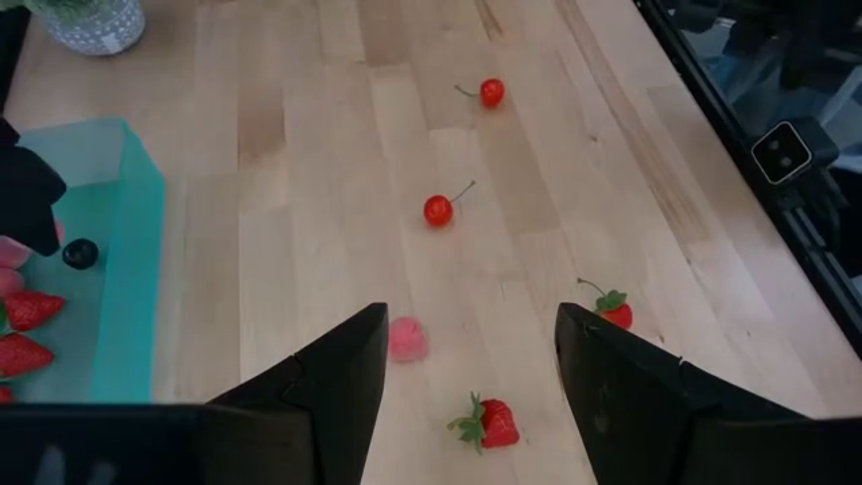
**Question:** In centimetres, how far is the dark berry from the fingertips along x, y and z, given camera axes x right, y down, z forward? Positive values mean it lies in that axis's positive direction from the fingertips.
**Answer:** (-30.5, -1.7, 25.1)

